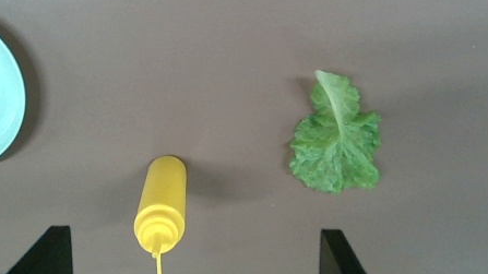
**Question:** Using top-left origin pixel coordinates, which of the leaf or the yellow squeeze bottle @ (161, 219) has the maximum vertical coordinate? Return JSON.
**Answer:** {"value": "the yellow squeeze bottle"}

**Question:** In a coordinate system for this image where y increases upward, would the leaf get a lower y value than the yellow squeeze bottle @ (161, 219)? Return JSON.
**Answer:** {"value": "no"}

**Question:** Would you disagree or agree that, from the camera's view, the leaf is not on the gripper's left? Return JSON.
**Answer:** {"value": "agree"}

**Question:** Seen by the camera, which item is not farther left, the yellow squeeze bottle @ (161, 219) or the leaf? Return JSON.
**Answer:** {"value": "the leaf"}

